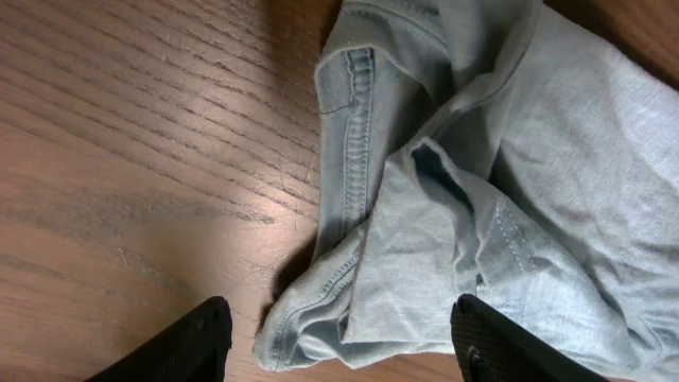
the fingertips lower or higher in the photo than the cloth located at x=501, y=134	lower
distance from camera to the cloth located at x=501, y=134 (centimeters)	13.0
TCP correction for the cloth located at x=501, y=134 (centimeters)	right by 6.1, then up by 3.5
